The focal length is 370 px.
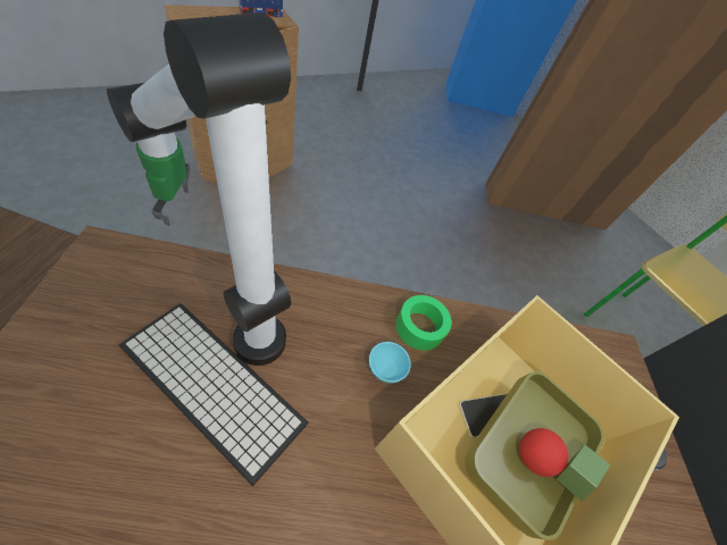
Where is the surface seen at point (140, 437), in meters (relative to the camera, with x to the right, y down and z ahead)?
(-0.370, 0.274, 0.614)

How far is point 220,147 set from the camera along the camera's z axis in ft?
1.24

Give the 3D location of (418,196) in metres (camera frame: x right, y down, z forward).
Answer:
(0.370, -0.508, 2.488)

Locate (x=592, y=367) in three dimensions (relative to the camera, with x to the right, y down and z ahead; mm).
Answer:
(442, 183, 714)

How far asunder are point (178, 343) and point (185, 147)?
80.53 inches

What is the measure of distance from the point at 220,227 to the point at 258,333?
151.5cm

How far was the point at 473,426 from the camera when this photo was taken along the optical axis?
0.72 meters

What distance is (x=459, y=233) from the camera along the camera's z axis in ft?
7.70

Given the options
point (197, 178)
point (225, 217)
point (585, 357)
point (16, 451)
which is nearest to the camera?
point (225, 217)

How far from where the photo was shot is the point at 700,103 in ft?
6.34

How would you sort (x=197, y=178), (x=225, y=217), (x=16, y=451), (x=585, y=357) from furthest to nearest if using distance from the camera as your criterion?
(x=197, y=178)
(x=585, y=357)
(x=16, y=451)
(x=225, y=217)

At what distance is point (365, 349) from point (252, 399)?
24.5 cm

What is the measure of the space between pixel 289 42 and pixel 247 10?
0.23 meters

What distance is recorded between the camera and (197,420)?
0.63 meters

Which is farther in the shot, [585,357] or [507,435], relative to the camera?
[585,357]

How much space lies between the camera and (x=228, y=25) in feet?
1.02

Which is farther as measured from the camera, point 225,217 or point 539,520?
point 539,520

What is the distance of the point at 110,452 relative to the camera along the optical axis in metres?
0.59

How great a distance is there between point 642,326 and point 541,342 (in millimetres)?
1869

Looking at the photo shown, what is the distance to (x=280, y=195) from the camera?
7.365ft

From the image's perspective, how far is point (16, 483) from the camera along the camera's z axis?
21.64 inches

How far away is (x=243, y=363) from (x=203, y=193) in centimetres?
171.1

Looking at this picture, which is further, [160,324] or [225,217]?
[160,324]
